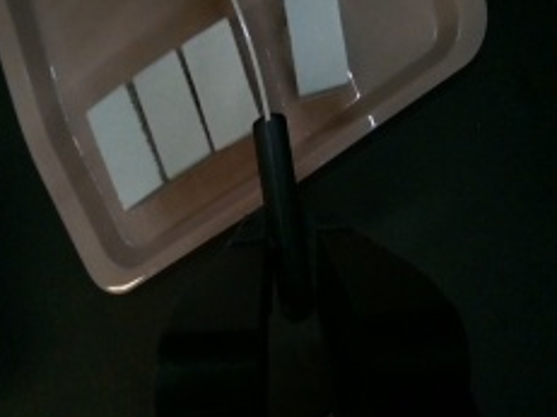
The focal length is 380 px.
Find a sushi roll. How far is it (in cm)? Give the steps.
Pixel: (182, 102)
Edge pixels: (147, 123), (195, 106)
Size in pixels = √((195 − 147)² + (123 − 106)²) = 51 px
Real size ≈ 2.0 cm
Depth = focal length × real size / size in pixels = 380 × 2.0 / 51 = 14.9 cm
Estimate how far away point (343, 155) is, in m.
0.17
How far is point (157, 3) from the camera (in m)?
0.18
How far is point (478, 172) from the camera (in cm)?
16.4
